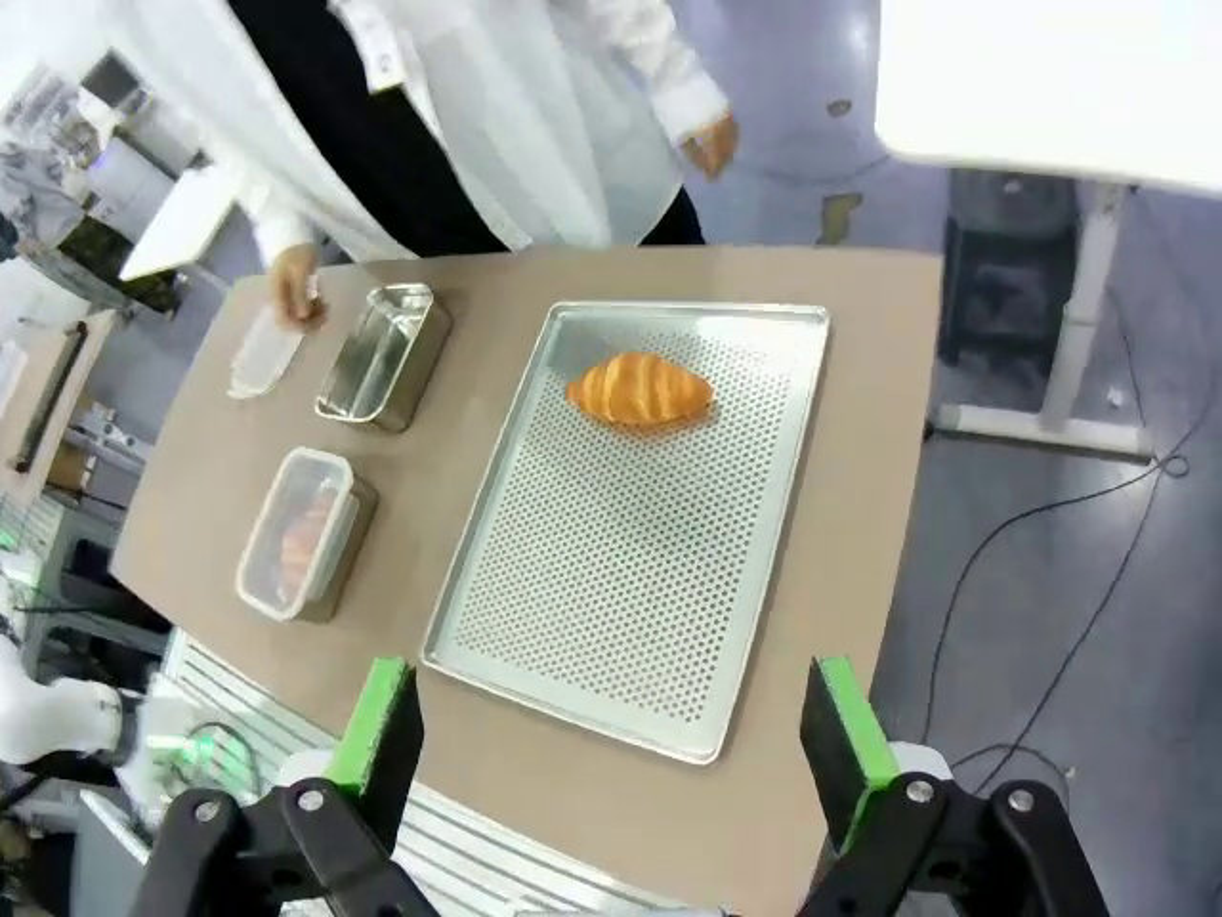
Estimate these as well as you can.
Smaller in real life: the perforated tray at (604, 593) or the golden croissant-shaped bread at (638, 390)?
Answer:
The golden croissant-shaped bread.
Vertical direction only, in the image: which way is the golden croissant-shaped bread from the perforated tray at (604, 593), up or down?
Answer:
Up.
